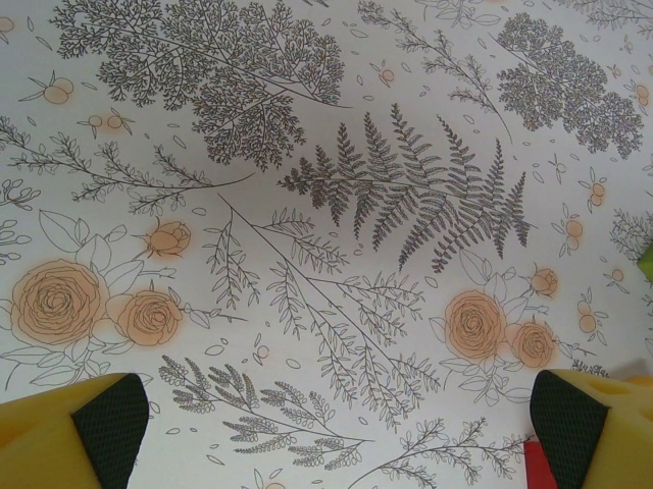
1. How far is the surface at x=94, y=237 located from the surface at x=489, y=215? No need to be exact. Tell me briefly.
About 9 in, straight-line.
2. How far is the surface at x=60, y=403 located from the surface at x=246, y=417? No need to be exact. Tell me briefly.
About 5 in, straight-line.
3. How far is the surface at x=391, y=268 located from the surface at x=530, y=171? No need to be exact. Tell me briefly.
About 5 in, straight-line.
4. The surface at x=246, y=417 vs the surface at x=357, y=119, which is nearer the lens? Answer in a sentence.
The surface at x=246, y=417 is nearer the lens.
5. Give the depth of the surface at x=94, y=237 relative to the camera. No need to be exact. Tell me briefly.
About 8 in.
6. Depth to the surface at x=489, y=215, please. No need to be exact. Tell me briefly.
Approximately 10 in.
